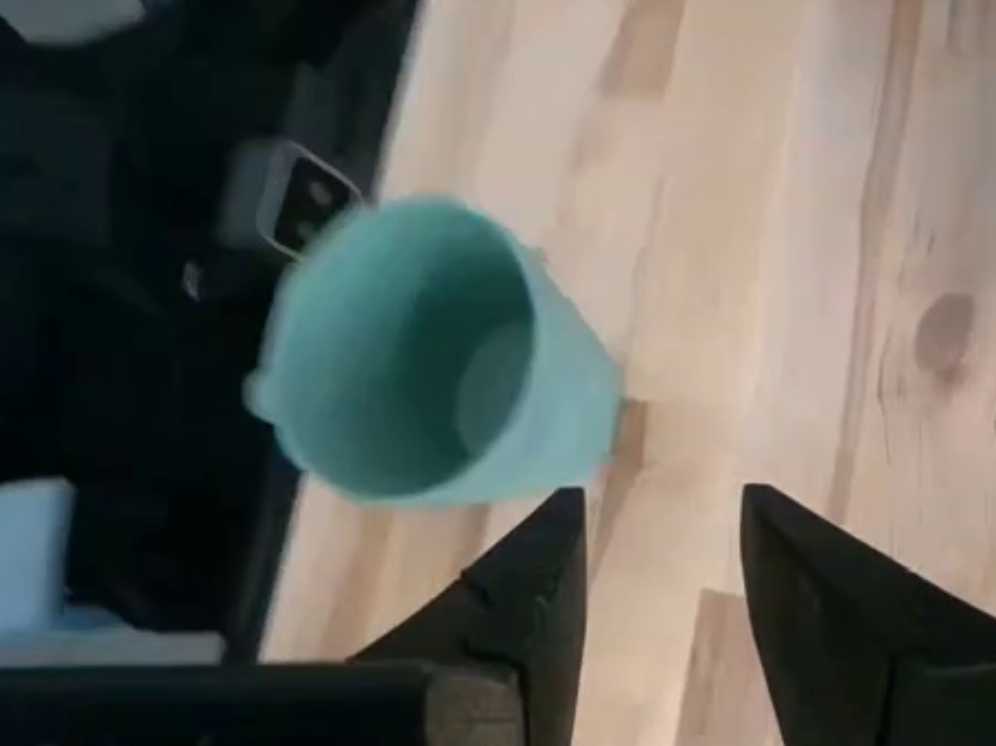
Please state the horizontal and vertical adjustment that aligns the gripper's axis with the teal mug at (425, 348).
left by 7.6 centimetres, then down by 2.0 centimetres
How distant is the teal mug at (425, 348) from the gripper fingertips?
17.6 centimetres
